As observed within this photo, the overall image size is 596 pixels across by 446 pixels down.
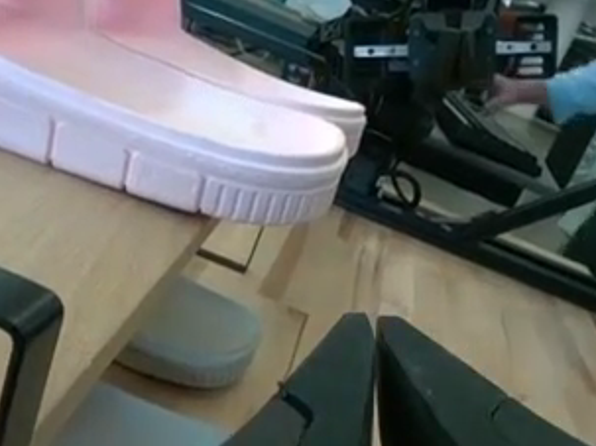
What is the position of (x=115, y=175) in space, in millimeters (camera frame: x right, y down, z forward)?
(-61, -16, 215)

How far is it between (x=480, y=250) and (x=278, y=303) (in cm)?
35.2

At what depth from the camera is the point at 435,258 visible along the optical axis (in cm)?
70.9

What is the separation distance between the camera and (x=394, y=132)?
714 mm

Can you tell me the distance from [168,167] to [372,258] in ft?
1.460

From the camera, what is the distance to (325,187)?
23.6 cm

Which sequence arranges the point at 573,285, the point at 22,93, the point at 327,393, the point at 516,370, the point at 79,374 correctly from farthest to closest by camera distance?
1. the point at 573,285
2. the point at 516,370
3. the point at 22,93
4. the point at 79,374
5. the point at 327,393

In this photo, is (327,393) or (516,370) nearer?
(327,393)

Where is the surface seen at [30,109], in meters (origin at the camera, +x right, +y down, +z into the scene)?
(-0.087, -0.037, 0.209)

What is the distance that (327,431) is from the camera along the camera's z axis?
2.56 inches

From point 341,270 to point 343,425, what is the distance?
52.1 cm

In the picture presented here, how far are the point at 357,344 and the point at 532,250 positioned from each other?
0.747 m

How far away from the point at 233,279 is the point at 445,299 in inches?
8.93

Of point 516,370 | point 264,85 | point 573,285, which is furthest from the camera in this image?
point 573,285

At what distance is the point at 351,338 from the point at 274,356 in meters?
0.337

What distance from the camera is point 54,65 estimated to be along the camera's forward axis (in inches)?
8.71

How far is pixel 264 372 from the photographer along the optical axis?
405 mm

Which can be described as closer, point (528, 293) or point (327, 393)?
point (327, 393)

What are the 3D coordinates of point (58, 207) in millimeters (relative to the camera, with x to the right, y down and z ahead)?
(-74, -5, 199)

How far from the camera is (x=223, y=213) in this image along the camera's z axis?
222 mm

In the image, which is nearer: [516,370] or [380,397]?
[380,397]

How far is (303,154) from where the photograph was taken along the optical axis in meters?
0.224

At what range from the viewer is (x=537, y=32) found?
55.4 centimetres
